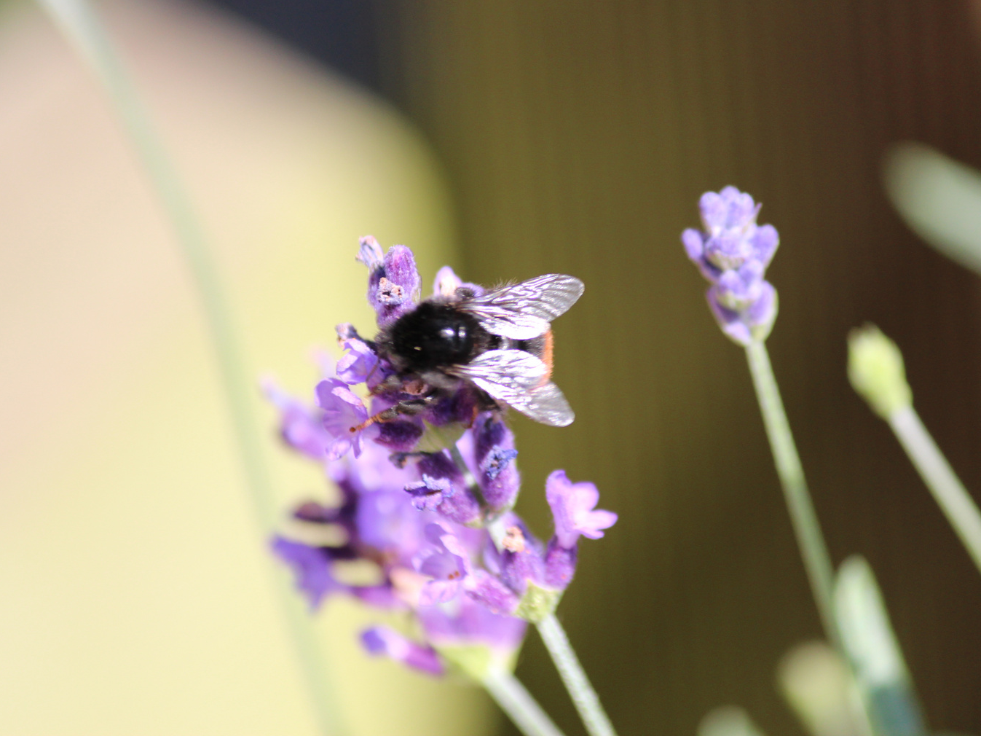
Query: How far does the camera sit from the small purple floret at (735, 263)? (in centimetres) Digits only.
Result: 14.6
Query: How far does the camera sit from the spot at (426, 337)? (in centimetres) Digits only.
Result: 14.9
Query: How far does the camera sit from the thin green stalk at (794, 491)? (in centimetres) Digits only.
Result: 15.4
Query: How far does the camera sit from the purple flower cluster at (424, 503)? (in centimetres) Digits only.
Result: 13.9
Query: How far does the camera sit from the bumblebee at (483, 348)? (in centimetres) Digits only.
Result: 15.5
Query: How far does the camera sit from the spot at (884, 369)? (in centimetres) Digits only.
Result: 16.3
